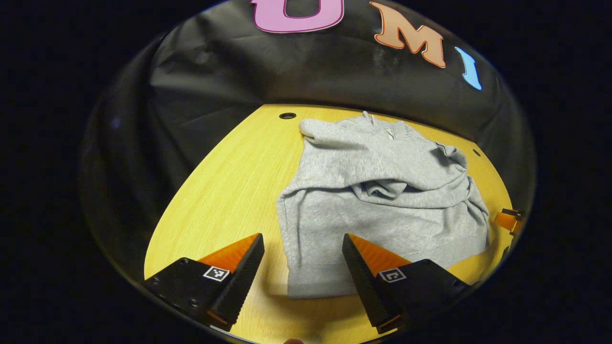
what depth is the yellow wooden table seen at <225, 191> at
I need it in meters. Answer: 0.222 m
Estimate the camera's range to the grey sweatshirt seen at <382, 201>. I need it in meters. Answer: 0.196 m
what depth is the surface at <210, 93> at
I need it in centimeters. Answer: 38.2 cm
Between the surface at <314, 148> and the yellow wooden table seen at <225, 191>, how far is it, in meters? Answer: 0.178 m
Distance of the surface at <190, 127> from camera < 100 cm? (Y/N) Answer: Y
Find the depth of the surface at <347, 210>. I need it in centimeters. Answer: 19.3 cm
